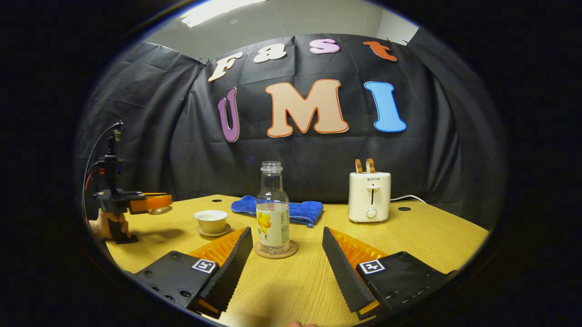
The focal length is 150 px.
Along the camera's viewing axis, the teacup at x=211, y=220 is 0.291 meters out.
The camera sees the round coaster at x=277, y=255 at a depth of 0.246 meters.
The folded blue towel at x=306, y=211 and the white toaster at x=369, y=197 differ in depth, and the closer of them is the white toaster.
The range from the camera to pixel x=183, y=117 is 0.778 meters.
